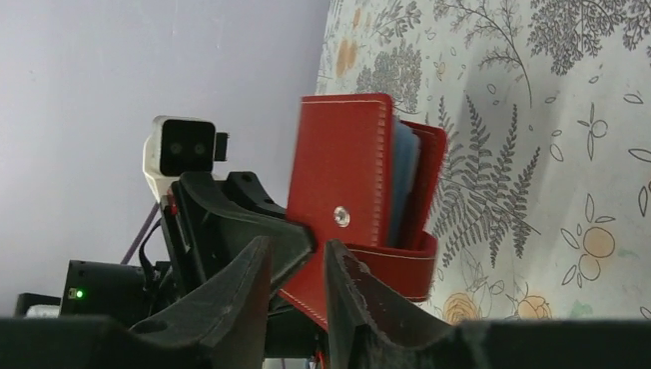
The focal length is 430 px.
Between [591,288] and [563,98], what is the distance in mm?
76

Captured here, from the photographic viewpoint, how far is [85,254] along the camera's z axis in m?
0.697

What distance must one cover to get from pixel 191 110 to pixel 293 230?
506 mm

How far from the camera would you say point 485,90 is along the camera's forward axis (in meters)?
0.234

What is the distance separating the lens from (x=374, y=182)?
16.9 cm

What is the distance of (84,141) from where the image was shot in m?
0.641

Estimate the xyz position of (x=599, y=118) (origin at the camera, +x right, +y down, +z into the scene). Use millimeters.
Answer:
(100, -24, 165)

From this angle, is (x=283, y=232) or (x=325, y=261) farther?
(x=283, y=232)

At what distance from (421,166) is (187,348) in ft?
0.460

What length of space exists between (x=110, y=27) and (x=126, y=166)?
206 mm

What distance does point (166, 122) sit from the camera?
29.4cm

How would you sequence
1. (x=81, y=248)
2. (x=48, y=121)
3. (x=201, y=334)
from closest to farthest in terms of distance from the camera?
(x=201, y=334), (x=48, y=121), (x=81, y=248)

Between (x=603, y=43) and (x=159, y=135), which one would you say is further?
(x=159, y=135)

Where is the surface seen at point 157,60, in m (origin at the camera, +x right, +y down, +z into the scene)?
(-0.249, -0.182, 0.624)

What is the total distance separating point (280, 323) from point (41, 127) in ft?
1.577

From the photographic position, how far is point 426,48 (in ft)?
1.000

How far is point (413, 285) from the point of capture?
170 millimetres

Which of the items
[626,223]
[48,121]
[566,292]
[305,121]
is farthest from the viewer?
[48,121]

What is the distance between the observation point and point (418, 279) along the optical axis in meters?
0.171

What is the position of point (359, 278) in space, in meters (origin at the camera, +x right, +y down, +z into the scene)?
(0.008, 0.022, 0.103)

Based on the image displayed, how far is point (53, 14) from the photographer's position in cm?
57.7

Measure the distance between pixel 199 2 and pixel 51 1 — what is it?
200 mm

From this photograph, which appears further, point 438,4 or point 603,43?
point 438,4
